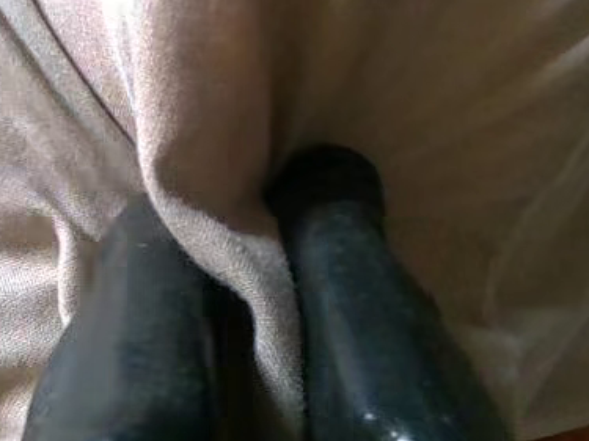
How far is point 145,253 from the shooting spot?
6.4 cm

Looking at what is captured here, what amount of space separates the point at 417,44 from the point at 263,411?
52 mm

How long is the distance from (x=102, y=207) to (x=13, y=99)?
0.066 ft

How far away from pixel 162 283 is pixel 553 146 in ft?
0.220

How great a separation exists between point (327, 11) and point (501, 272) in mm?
65

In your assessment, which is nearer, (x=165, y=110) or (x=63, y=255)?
(x=165, y=110)

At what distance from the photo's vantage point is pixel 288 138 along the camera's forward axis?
83 millimetres

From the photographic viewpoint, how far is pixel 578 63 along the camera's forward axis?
9.0 cm

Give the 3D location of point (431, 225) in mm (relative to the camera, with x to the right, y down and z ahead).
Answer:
(23, 1, 110)

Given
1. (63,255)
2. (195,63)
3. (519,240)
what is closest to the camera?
(195,63)

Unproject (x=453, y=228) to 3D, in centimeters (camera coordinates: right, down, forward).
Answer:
(2.7, 0.1, 11.2)

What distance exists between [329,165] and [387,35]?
0.019m

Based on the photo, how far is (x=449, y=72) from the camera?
90mm

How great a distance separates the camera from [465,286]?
112mm

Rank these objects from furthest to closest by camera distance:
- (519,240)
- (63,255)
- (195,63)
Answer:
1. (519,240)
2. (63,255)
3. (195,63)

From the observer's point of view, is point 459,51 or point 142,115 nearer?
point 142,115

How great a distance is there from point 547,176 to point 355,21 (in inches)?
1.78

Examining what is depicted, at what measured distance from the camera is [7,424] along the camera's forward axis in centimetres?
9.9

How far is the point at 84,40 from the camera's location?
0.260 feet

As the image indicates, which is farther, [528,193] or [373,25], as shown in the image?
[528,193]

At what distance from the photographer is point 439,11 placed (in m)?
0.084

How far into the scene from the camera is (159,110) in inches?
2.44

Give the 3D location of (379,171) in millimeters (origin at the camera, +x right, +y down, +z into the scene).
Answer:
(13, -7, 98)
